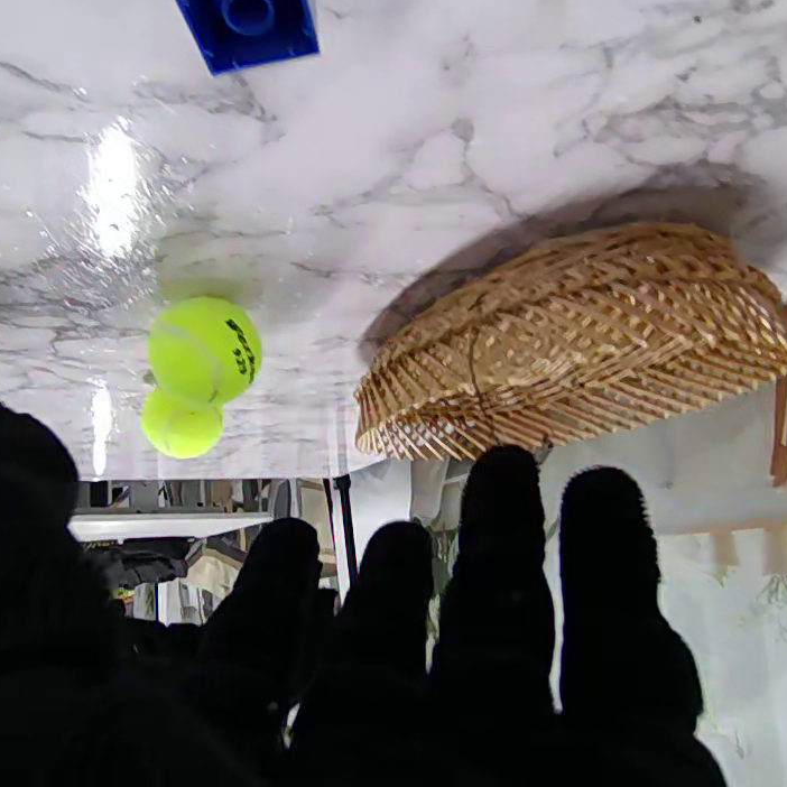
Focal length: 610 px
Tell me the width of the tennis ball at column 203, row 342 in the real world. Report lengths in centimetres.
6
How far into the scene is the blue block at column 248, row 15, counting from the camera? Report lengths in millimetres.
158
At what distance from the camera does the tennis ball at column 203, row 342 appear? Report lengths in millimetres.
333
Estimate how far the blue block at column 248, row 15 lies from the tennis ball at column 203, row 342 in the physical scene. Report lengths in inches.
8
